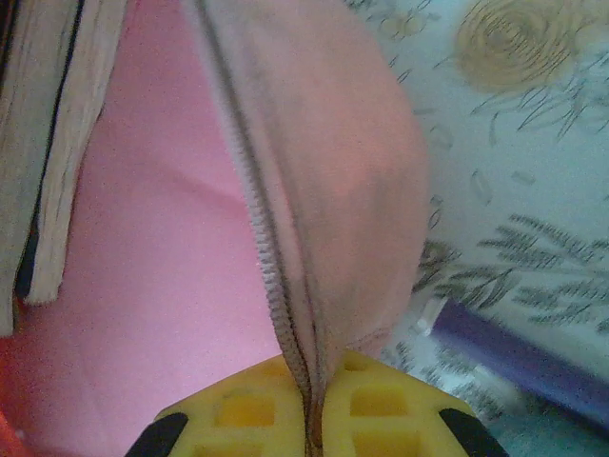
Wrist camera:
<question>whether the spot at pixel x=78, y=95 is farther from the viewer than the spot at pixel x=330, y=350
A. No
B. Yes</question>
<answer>B.</answer>
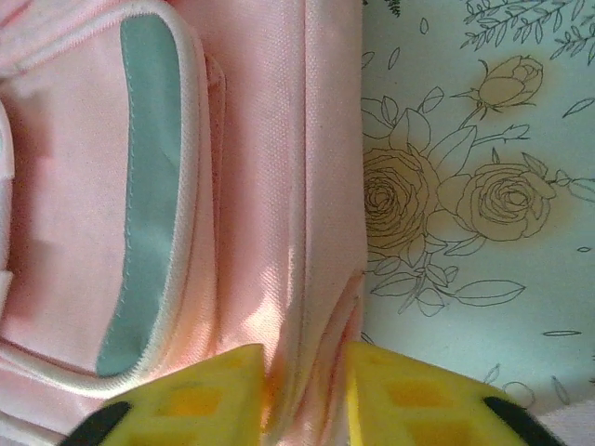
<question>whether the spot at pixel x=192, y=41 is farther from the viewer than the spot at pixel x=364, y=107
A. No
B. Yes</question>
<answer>A.</answer>
